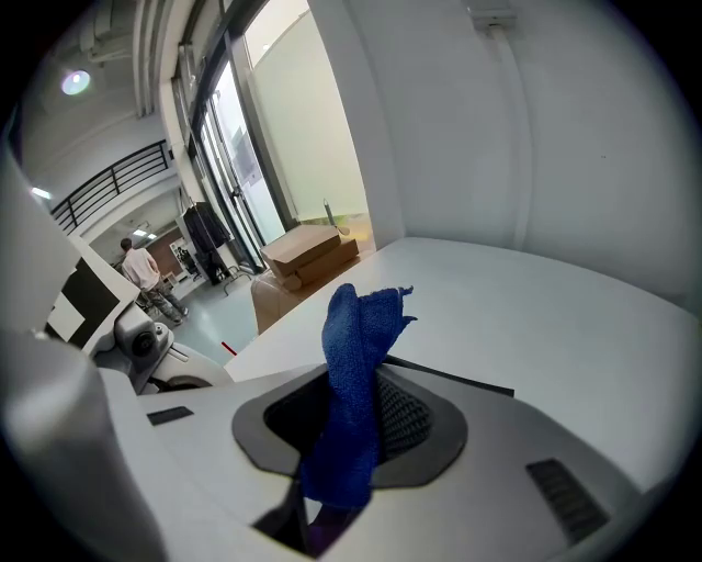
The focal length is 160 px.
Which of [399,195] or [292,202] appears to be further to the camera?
[292,202]

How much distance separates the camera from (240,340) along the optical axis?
1.344 m

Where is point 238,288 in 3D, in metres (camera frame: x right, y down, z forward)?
(-1.804, 0.098, 2.355)

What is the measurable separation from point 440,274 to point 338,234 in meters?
0.272

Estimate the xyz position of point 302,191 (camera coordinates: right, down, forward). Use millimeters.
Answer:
(-336, -617, 1026)

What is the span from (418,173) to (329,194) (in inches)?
28.04

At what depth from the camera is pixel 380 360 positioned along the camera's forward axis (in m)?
0.097

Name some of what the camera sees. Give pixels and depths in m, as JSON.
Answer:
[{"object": "blue cloth", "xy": [353, 363], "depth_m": 0.087}]

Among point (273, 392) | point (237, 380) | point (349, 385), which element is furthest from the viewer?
point (237, 380)

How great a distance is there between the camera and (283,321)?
10.14 inches

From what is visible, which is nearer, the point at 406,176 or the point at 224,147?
the point at 406,176

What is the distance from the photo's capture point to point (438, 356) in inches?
5.65

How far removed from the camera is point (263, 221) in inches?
59.55

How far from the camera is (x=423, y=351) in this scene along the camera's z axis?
0.500ft

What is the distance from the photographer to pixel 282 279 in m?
0.405

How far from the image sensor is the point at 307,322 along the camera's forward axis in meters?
0.240

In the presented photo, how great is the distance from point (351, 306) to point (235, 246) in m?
3.566

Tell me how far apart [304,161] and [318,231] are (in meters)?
0.734
